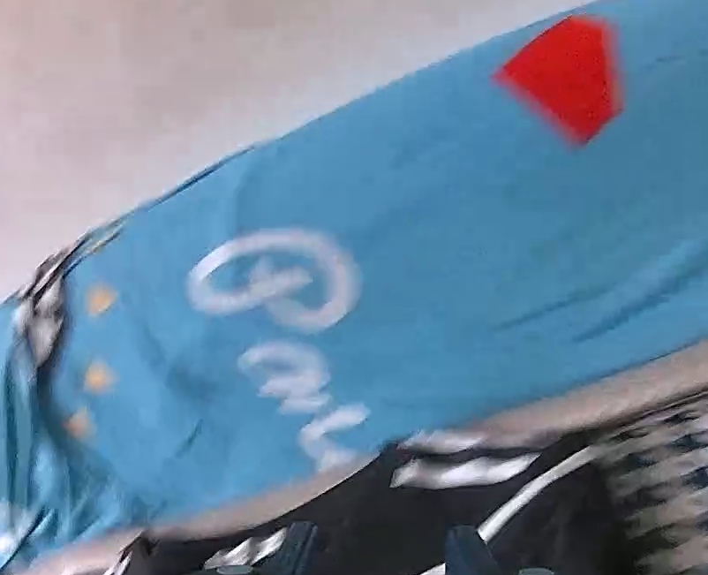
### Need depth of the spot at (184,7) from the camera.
Approximately 14.6 in

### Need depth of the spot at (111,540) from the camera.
Approximately 14.4 in

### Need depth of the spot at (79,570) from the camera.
Approximately 14.1 in

